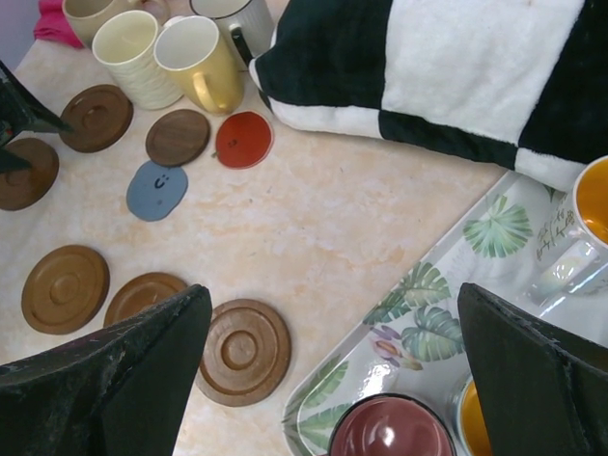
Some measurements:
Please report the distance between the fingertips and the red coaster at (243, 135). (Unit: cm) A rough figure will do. roughly 44 cm
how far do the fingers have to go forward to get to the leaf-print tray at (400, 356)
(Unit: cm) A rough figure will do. roughly 9 cm
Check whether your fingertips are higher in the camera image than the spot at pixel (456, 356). yes
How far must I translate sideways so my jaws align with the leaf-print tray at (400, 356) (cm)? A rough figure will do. 6 cm to the right
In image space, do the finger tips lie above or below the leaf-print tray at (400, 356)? above
